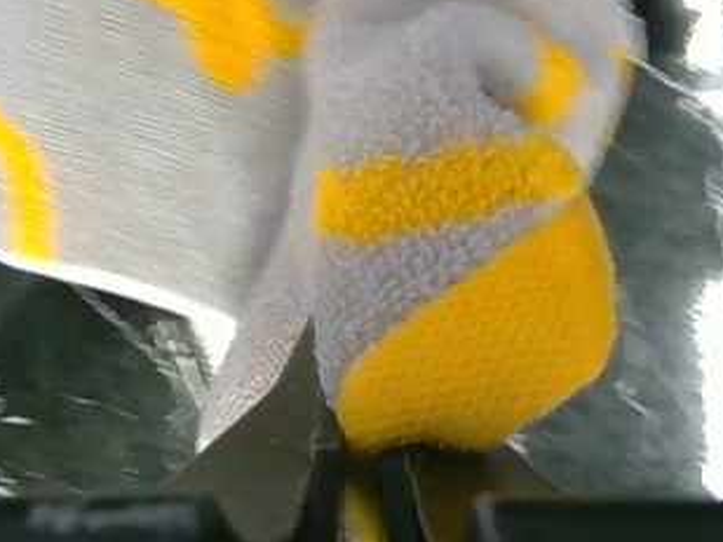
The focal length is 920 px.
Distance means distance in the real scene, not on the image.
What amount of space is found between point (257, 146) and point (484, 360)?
86 mm

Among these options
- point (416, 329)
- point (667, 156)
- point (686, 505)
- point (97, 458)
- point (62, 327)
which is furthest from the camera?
point (97, 458)

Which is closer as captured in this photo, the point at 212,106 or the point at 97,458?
the point at 212,106

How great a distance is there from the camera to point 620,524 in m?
0.03

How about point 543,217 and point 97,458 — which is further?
point 97,458

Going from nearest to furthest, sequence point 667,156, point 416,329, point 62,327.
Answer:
1. point 416,329
2. point 667,156
3. point 62,327

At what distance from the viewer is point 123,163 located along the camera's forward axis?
0.17m

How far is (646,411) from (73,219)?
0.13m

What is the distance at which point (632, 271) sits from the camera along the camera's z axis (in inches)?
6.92

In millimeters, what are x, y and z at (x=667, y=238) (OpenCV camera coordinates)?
(57, -6, 169)

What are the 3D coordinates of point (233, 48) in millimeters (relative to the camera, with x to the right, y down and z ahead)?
(-22, -38, 155)

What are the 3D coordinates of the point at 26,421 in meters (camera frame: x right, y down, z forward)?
(-0.091, 0.041, 0.254)

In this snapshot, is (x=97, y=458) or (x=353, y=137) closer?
(x=353, y=137)

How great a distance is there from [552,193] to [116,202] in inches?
4.36

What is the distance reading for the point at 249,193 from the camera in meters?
0.17

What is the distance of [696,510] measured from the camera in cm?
3.4

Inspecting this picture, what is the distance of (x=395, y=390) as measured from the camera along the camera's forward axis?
94mm

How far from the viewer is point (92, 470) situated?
0.26 metres

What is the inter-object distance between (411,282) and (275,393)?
0.03 meters

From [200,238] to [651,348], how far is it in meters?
0.09

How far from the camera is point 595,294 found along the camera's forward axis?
0.10 meters

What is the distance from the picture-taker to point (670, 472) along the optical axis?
0.21 meters

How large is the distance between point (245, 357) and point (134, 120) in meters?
0.05
